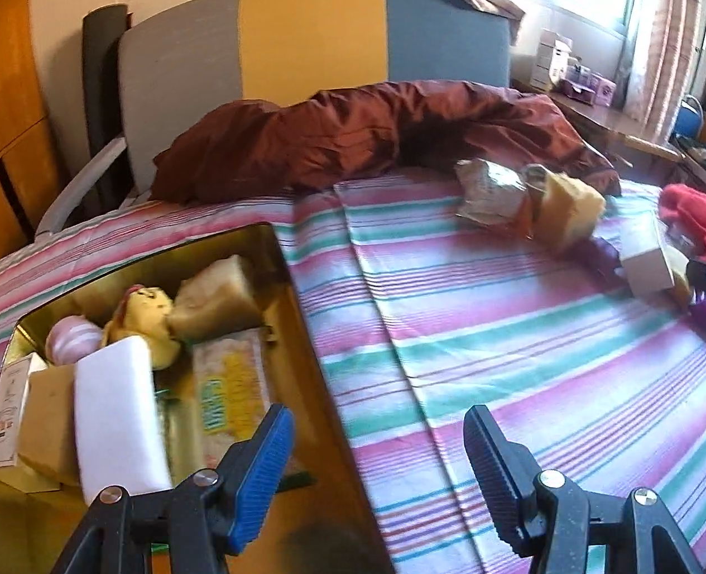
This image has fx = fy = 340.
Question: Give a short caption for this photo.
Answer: Robot gripper above a cluttered table

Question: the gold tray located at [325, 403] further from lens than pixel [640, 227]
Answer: no

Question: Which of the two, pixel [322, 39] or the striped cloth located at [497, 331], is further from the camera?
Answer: Pixel [322, 39] is the more distant one.

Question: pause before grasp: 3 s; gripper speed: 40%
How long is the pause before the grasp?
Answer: 3 s

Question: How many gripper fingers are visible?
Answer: Two fingers

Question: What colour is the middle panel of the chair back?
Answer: The middle panel of the chair back is yellow.

